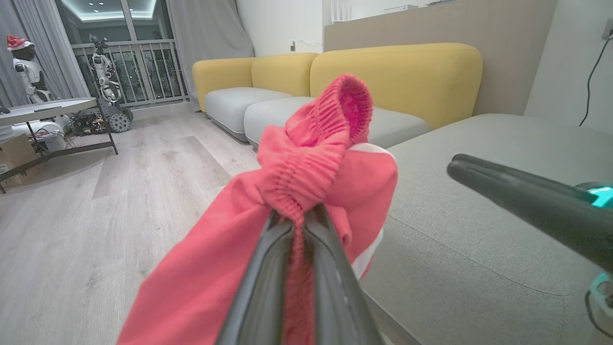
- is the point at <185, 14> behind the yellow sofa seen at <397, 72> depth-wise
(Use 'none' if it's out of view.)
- yes
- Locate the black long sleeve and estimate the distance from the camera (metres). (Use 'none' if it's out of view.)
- none
